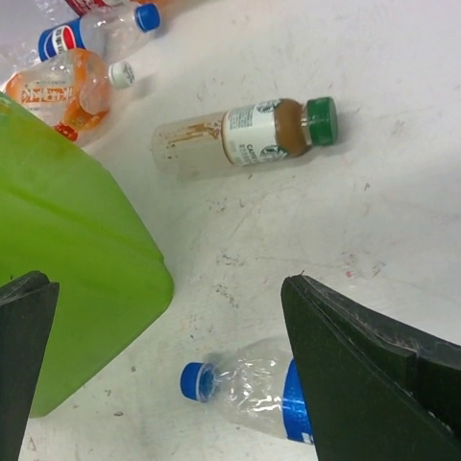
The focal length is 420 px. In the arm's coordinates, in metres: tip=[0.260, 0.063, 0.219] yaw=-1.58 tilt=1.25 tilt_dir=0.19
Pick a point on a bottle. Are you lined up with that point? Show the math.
Bottle: at (267, 132)
Going straight down, the gripper lands at: (317, 327)
Error right in the picture ≈ -0.013 m
Error up in the picture ≈ 0.158 m
Picture right, in the arm's axes = (cos(yaw), sin(yaw)) = (cos(-1.58), sin(-1.58)) = (-0.009, -1.000)
Picture up, in the arm's axes = (-sin(yaw), cos(yaw)) = (1.000, -0.009)
Move = error right × picture right + error up × picture up = -0.013 × (-0.009, -1.000) + 0.158 × (1.000, -0.009) = (0.158, 0.012) m
Goal = tip + move = (0.260, 0.063) + (0.158, 0.012) = (0.418, 0.075) m
Distance to move = √(0.158² + 0.012²) = 0.158 m
Lined up (within 0.02 m)? 0.158 ≥ 0.02, so no
